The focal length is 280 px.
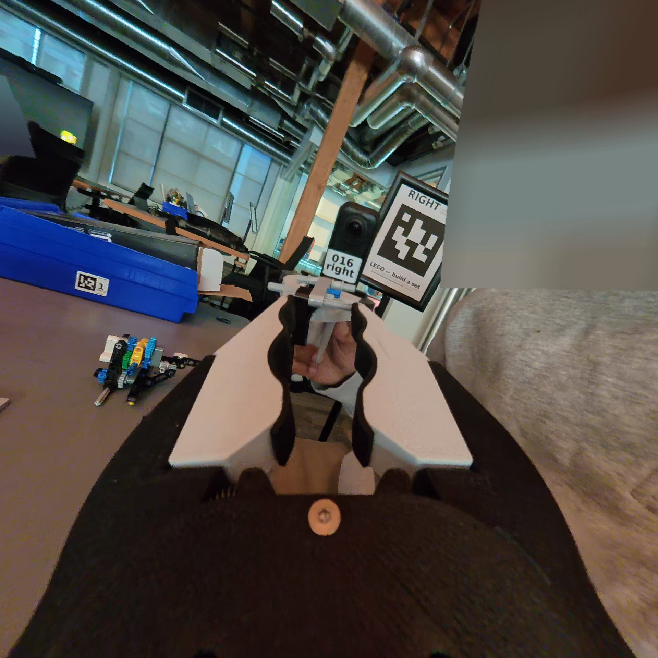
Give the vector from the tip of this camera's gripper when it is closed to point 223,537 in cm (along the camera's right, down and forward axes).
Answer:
(-1.8, 5.0, -10.5)

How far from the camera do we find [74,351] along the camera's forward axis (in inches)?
12.13

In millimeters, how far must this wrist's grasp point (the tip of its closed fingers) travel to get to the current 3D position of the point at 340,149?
4534

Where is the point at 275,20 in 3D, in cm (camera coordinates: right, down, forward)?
(-58.1, -335.9, 300.8)

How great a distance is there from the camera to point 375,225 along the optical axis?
10.91 inches

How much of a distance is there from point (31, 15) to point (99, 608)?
722.4cm

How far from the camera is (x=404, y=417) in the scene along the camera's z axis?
0.241ft

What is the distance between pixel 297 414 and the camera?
5.417 ft

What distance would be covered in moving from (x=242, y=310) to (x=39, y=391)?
2304 mm

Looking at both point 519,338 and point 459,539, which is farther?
point 519,338

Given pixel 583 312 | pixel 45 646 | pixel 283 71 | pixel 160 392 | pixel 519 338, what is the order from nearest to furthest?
pixel 45 646 < pixel 583 312 < pixel 519 338 < pixel 160 392 < pixel 283 71

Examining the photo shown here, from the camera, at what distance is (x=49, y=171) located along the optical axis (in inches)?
71.24

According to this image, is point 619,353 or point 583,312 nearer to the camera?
point 619,353

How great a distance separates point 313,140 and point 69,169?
3037 millimetres

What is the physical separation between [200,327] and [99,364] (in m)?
0.224

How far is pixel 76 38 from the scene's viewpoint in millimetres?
4025

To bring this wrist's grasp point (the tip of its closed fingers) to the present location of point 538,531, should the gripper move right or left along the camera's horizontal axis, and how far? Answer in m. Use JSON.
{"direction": "right", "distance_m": 0.039}

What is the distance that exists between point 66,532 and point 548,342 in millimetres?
352

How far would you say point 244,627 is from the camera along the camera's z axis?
39 millimetres

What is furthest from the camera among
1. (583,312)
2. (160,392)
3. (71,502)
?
(160,392)

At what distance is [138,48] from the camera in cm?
381.4

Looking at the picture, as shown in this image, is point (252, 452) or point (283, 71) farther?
point (283, 71)

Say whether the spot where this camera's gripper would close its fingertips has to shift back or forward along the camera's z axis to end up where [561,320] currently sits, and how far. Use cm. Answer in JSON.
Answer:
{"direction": "forward", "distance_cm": 7.5}

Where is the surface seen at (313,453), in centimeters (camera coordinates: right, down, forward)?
(-1.8, 14.2, 31.5)

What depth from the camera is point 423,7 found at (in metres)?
2.378

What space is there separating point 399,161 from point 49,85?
527.8 centimetres

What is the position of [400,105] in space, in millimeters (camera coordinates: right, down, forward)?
(631, -1985, 2450)
